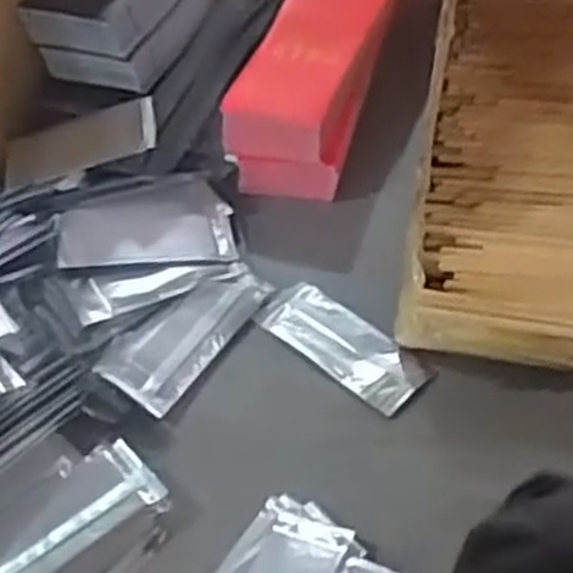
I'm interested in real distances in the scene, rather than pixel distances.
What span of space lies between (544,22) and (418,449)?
34.2 centimetres

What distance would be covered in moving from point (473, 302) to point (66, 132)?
1.142ft

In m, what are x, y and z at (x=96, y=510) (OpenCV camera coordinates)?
(-0.108, 0.127, 0.515)

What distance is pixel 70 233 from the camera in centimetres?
64.3

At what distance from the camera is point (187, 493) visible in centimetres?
54.1

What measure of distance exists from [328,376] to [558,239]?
6.79 inches

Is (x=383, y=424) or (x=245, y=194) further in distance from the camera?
(x=245, y=194)

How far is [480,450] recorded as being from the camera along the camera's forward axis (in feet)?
1.77

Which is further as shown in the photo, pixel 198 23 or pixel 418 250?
pixel 198 23

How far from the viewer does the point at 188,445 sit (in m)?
0.56

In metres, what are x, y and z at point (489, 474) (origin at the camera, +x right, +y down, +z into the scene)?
(0.120, 0.111, 0.526)

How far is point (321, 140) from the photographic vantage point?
0.67 m

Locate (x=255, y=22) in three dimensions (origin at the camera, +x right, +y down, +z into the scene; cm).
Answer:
(-2.5, -22.4, 82.7)

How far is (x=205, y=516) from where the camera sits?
0.53 m

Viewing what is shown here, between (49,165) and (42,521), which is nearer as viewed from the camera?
(42,521)

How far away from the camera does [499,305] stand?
0.55m

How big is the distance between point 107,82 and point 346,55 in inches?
7.12

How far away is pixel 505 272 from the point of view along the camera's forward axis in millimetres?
573

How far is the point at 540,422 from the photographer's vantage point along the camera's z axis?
0.55 m

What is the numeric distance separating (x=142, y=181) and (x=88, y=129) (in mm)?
71

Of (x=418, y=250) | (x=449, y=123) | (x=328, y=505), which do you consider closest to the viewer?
(x=328, y=505)

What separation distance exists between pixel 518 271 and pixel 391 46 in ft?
1.02

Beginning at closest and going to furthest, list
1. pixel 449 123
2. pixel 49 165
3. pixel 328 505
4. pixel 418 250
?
1. pixel 328 505
2. pixel 418 250
3. pixel 449 123
4. pixel 49 165
